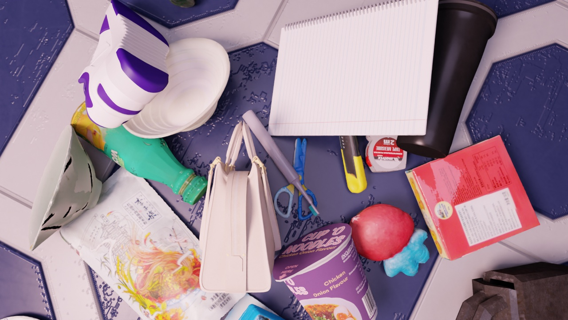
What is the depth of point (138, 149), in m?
0.560
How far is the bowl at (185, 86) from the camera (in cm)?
58.9
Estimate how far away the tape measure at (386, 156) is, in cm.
62.0
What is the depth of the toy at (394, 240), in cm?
59.3
